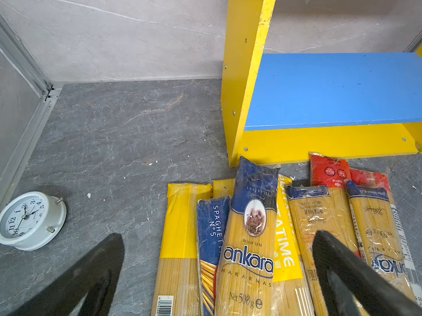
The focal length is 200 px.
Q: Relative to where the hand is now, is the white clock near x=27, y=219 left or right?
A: left
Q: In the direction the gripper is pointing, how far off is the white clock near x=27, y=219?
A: 180 mm
